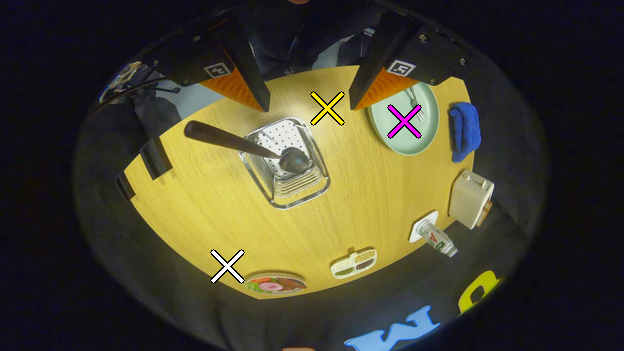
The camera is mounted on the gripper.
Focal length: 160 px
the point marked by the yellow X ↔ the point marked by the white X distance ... 522 millimeters
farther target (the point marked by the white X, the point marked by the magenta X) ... The point marked by the white X
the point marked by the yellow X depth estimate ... 238 millimeters
